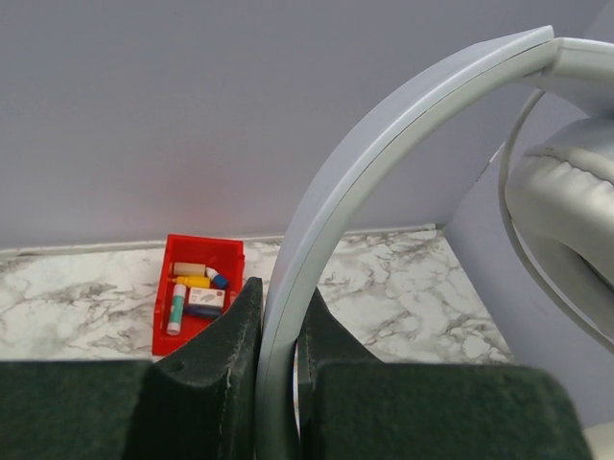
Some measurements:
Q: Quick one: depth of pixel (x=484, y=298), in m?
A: Roughly 0.85 m.
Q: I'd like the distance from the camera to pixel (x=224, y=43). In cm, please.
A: Roughly 50 cm.
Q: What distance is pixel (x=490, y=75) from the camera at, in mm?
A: Roughly 85 mm.
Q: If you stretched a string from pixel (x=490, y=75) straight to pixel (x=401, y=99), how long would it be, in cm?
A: Roughly 2 cm.
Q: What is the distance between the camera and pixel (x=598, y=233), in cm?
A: Roughly 10 cm.
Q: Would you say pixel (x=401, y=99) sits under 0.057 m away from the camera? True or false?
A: False.
